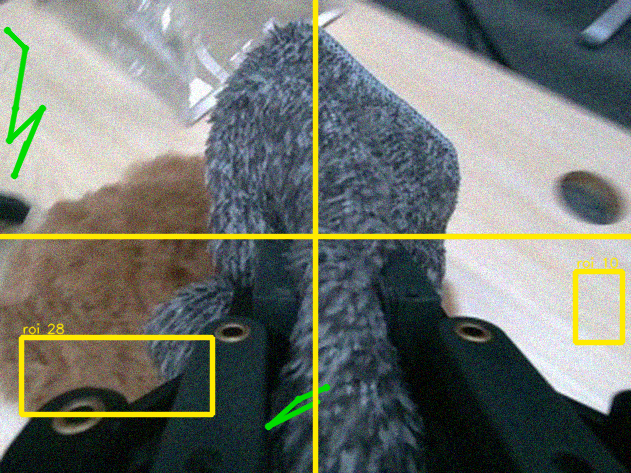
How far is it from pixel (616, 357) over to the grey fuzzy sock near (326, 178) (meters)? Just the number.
0.272

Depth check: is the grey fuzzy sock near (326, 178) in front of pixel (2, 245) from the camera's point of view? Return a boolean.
true

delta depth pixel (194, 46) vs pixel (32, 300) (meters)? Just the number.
0.246

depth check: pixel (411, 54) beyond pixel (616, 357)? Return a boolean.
true

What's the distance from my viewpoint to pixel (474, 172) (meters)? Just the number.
0.341

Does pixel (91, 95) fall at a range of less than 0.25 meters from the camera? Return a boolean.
false

